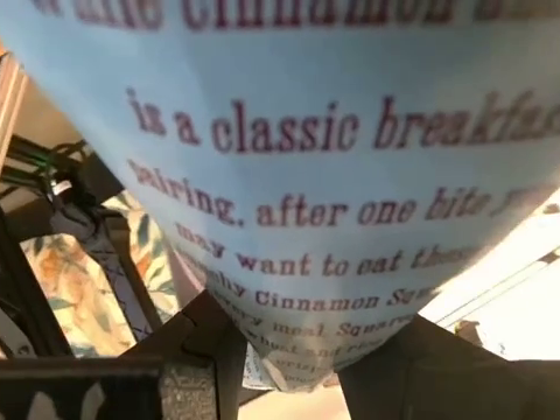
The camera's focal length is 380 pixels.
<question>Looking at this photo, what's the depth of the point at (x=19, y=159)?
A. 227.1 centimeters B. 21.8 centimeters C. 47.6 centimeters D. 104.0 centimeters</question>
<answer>C</answer>
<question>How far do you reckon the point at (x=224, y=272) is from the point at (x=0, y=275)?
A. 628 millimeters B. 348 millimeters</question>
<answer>B</answer>
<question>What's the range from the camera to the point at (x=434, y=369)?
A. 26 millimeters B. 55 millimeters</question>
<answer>B</answer>
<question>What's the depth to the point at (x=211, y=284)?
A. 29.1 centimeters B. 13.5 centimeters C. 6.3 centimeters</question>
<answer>C</answer>
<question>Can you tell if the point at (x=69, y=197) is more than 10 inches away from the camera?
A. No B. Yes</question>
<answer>B</answer>
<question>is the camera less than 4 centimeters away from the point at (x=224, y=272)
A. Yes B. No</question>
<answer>B</answer>
